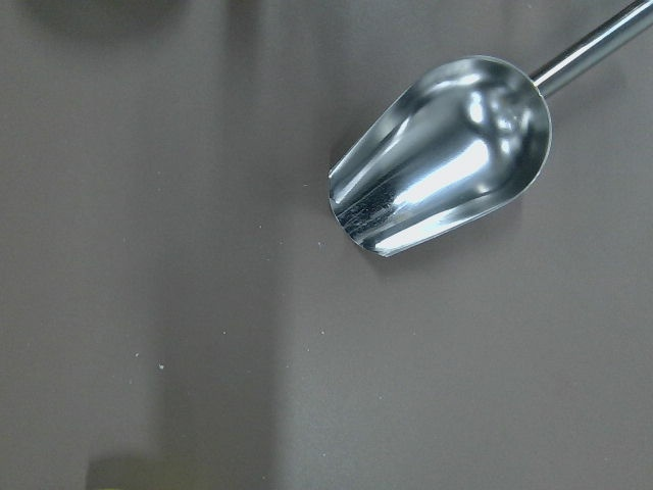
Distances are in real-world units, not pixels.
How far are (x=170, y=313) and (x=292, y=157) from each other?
141 mm

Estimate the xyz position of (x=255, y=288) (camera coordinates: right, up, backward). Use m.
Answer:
(-0.051, -0.032, -0.335)

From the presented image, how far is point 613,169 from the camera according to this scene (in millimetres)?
329

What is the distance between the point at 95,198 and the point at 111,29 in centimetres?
12.2

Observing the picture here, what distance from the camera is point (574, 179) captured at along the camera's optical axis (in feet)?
1.082

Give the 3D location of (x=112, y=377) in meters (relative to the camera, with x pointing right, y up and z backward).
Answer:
(-0.154, -0.096, -0.337)

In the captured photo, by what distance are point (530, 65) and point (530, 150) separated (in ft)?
0.241

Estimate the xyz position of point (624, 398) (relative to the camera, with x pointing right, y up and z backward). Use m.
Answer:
(0.208, -0.109, -0.329)

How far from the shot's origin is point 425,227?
31.6 cm

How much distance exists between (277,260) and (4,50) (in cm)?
24.9

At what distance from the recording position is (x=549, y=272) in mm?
330

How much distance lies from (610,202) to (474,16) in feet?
0.529

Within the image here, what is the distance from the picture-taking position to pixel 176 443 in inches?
13.24

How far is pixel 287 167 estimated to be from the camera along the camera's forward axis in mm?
334

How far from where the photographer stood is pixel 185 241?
1.101ft

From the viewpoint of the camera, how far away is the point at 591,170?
32.9 centimetres

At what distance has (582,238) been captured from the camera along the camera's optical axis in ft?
1.082

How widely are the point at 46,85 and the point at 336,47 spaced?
0.209 meters
